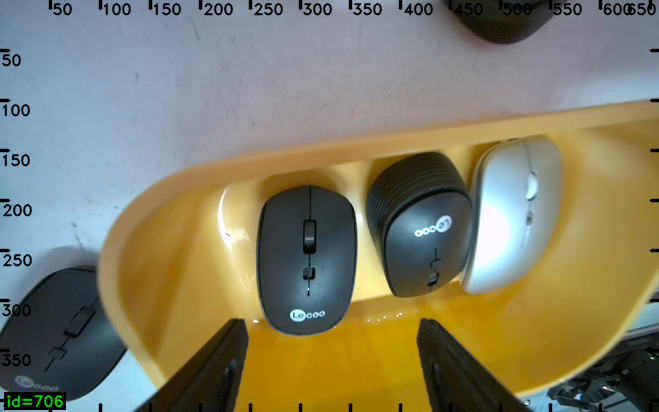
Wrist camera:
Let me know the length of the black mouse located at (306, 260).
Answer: ~8.7 cm
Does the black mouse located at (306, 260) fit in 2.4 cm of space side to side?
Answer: no
